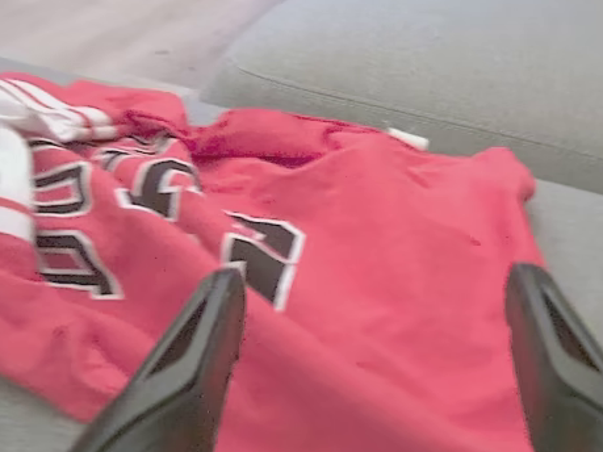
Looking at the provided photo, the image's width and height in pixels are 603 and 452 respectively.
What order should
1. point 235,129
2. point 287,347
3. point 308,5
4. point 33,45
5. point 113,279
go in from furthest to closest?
point 33,45 → point 308,5 → point 235,129 → point 113,279 → point 287,347

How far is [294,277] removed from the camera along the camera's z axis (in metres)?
0.244

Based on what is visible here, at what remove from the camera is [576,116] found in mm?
540

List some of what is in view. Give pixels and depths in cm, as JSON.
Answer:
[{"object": "cloth", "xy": [367, 329], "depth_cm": 22.4}]

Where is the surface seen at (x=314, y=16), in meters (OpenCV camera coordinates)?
(0.014, -0.212, 0.661)

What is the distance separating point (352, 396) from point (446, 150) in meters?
0.395

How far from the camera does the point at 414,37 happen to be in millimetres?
624

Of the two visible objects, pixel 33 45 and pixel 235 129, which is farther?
pixel 33 45

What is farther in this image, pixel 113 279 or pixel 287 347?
pixel 113 279

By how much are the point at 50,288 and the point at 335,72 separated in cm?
40.0

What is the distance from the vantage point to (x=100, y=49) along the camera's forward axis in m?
1.453

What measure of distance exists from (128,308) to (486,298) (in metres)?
0.129

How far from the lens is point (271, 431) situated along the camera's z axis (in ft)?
0.629

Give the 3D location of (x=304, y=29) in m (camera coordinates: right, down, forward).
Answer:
(0.003, -0.190, 0.631)

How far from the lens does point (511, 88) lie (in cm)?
56.3

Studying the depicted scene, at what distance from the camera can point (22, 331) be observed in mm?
214

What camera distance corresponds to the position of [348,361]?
8.17 inches

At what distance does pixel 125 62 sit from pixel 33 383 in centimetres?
130.9
